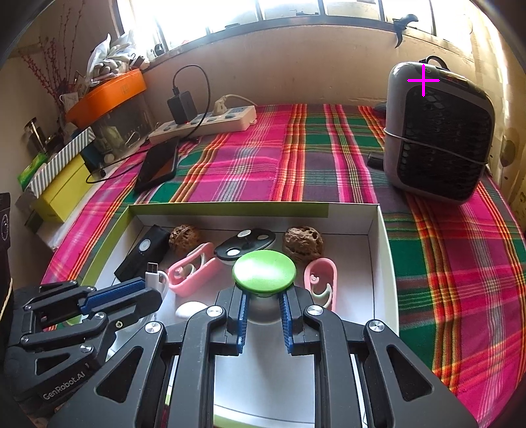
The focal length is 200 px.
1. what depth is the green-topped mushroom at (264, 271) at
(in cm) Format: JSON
{"estimate_cm": 10.3}
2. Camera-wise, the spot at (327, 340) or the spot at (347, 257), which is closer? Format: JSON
{"estimate": "spot at (327, 340)"}
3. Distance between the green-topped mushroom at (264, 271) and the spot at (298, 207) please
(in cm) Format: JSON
{"estimate_cm": 6.2}
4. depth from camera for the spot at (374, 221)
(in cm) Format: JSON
{"estimate_cm": 13.3}
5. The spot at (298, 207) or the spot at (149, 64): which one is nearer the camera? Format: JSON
{"estimate": "spot at (298, 207)"}
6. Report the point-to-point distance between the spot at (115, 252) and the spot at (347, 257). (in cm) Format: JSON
{"estimate_cm": 22.2}
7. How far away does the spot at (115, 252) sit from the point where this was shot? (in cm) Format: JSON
{"estimate_cm": 17.2}
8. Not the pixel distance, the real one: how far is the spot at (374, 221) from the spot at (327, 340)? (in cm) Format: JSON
{"estimate_cm": 10.2}
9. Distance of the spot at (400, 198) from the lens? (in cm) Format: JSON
{"estimate_cm": 17.2}
